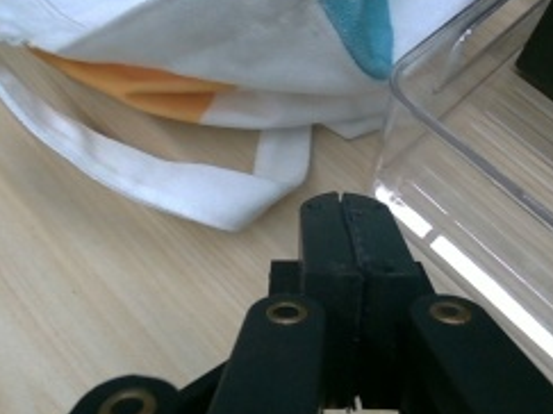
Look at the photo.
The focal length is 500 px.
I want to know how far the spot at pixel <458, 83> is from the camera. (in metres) 0.228 m
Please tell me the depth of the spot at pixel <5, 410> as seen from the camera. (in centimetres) 18.1 cm
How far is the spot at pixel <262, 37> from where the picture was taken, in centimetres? 15.2 cm
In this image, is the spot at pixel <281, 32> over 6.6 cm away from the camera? Yes
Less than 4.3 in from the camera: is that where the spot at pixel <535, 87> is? No
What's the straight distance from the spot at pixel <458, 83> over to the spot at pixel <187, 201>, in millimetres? 138 mm
